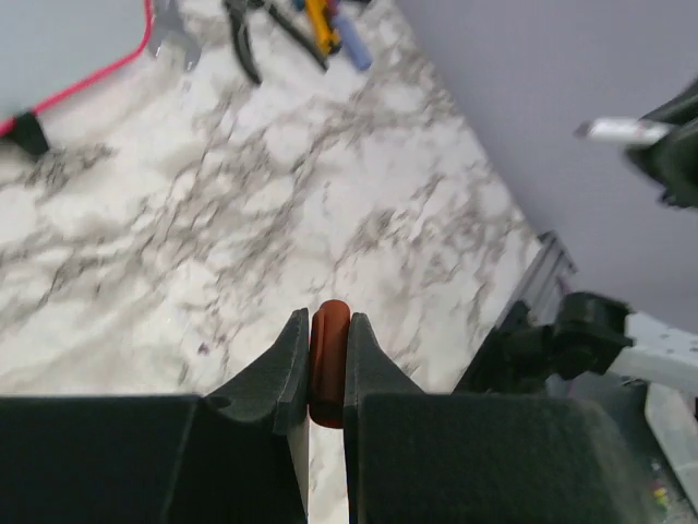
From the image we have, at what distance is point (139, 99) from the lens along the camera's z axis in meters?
0.36

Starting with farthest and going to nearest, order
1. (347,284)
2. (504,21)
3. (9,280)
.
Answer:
(504,21) → (347,284) → (9,280)

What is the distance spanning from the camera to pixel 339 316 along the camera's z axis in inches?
5.16

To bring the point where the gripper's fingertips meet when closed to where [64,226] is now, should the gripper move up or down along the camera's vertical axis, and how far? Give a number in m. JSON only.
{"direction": "up", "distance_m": 0.048}

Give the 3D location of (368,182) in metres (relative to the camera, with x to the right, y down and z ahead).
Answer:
(0.019, -0.103, 0.525)

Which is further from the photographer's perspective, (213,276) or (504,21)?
(504,21)

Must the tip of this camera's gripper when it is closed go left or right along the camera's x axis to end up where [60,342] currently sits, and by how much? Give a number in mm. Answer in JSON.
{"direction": "left", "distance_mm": 183}

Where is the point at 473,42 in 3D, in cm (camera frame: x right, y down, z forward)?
(20.0, -37.1, 70.0)

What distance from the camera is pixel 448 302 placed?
55.0 centimetres

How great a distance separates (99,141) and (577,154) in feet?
2.21

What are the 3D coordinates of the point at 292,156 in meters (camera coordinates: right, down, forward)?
(-0.064, -0.119, 0.459)

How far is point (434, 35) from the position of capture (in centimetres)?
73.0

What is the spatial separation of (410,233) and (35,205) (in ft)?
1.27

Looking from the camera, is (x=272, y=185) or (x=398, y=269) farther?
(x=398, y=269)

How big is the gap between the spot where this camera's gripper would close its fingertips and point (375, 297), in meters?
0.32

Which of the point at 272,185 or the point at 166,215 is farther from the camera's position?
the point at 272,185

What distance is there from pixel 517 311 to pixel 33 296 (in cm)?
58.1

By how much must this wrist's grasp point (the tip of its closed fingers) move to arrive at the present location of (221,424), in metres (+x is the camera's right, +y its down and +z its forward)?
(-0.006, -0.003, -0.107)

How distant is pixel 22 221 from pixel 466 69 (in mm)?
680

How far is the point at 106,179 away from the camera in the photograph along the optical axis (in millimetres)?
326

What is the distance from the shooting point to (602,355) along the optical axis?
46.0 centimetres

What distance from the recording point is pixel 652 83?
59.8 centimetres

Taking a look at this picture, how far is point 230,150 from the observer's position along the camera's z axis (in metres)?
0.41

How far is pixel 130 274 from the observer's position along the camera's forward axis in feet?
1.04

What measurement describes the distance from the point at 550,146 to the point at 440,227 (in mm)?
279

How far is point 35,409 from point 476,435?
0.04 meters

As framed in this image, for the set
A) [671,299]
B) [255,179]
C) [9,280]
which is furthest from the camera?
[671,299]
